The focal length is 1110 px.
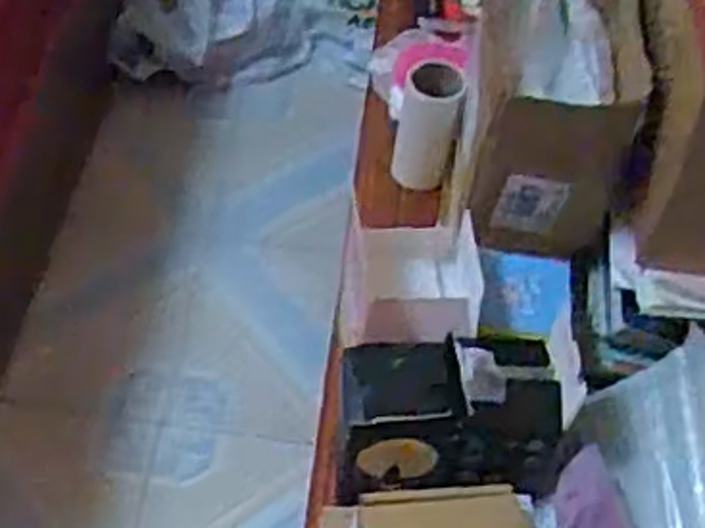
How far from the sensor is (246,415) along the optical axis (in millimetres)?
1407

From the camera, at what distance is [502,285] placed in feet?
2.373

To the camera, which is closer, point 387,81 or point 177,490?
point 387,81

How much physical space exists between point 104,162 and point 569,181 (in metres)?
1.165

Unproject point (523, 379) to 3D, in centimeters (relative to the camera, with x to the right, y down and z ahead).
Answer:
(9.9, 6.7, 65.9)

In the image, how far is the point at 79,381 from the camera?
4.666ft

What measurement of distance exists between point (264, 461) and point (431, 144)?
60.3cm

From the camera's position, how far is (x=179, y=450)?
1373 mm

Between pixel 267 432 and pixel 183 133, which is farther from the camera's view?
pixel 183 133

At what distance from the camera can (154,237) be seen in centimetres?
160.9

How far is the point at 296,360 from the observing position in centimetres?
146.7

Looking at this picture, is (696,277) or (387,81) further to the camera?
(387,81)

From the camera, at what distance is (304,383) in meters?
1.445

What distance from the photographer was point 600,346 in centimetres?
75.5

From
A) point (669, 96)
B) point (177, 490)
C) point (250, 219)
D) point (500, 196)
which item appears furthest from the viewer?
point (250, 219)

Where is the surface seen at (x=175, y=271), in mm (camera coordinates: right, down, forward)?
(-250, 11, 1556)

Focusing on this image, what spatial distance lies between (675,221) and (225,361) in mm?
860

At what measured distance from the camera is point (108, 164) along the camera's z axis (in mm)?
1746

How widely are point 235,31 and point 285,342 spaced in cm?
57.7

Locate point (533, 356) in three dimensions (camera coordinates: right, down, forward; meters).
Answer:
(0.106, 0.054, 0.668)

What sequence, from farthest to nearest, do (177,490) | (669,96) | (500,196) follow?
(177,490) > (500,196) > (669,96)

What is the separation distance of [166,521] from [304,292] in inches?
14.68

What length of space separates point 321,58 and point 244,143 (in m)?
0.207
